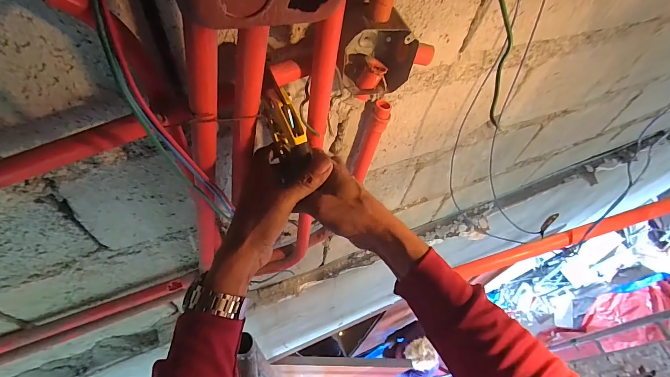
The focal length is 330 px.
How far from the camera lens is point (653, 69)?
0.961m

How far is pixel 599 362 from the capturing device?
4.967ft

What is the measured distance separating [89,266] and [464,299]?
23.87 inches

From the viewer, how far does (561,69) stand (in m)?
0.714

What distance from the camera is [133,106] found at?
0.869 feet

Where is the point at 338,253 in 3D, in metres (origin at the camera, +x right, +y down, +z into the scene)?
(0.012, 0.204, 1.036)

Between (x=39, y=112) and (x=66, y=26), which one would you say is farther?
(x=39, y=112)

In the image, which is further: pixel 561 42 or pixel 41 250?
pixel 561 42

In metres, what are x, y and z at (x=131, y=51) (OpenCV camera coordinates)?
(-0.184, -0.124, 0.298)

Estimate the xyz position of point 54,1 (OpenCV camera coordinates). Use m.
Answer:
(-0.199, -0.132, 0.233)

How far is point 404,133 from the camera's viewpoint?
645mm

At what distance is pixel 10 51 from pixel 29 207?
0.231m

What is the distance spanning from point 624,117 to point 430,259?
129.1cm

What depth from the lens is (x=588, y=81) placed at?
0.819 meters

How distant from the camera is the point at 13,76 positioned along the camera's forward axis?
0.307 metres

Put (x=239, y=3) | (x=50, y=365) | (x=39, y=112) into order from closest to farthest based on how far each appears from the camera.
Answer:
(x=239, y=3) < (x=39, y=112) < (x=50, y=365)

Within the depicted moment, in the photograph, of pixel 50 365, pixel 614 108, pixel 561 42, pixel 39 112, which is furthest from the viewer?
pixel 614 108

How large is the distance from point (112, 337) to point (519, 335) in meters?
0.945

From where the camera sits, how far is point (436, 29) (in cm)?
46.5

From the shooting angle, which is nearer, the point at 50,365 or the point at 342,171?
the point at 342,171

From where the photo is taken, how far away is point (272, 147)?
0.422 m

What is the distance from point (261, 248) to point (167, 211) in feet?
0.908

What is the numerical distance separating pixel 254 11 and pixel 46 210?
0.451 metres
